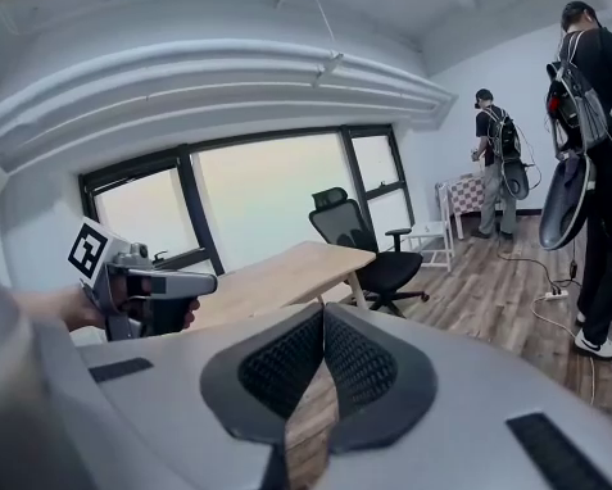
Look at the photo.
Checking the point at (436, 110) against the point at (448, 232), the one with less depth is the point at (448, 232).
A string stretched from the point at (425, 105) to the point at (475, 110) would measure 0.77 m.
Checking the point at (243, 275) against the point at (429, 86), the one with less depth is the point at (243, 275).
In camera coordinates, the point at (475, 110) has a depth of 1.72 m.
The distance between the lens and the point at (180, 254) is 1.46 m.
